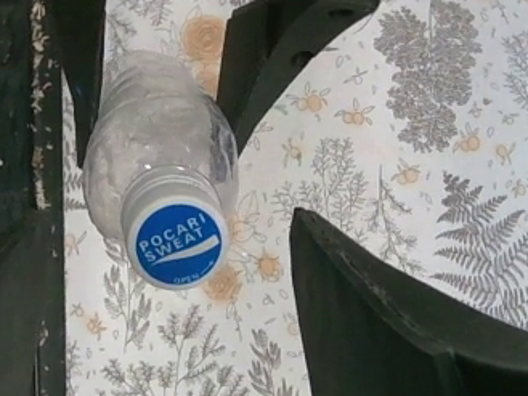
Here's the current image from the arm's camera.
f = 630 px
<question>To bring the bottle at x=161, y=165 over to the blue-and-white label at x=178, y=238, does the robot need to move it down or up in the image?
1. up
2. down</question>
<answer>2</answer>
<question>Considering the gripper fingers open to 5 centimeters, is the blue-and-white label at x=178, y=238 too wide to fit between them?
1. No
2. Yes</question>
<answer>1</answer>
